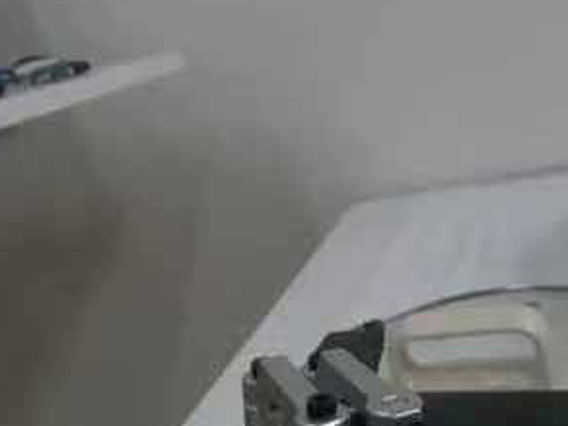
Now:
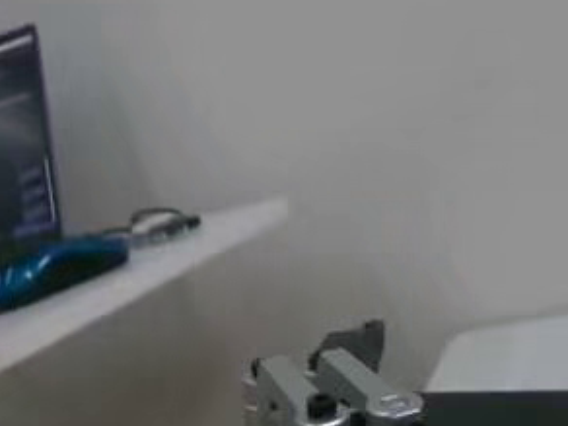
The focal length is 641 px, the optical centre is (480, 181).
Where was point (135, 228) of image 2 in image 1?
[17, 70]
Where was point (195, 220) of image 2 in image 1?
[82, 65]
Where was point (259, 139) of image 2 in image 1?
out of view
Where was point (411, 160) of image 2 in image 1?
[317, 27]
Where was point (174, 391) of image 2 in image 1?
[71, 250]
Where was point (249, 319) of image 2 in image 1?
[149, 181]
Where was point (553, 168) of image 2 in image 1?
[457, 44]
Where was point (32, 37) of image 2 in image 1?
out of view
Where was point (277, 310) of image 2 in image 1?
[177, 172]
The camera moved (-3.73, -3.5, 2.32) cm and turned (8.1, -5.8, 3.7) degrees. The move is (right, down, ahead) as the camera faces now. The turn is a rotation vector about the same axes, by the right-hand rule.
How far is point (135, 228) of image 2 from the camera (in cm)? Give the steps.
Same point in image 1: (17, 70)
Lens distortion: too large to triangulate
Depth ≈ 58.6 cm
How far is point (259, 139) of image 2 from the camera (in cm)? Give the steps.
Same point in image 1: out of view, so can't triangulate
Depth ≈ 73.8 cm
